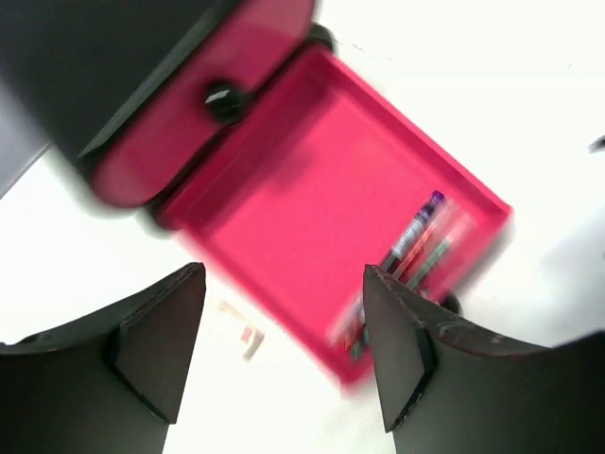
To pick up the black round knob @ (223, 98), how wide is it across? ~2.5 centimetres
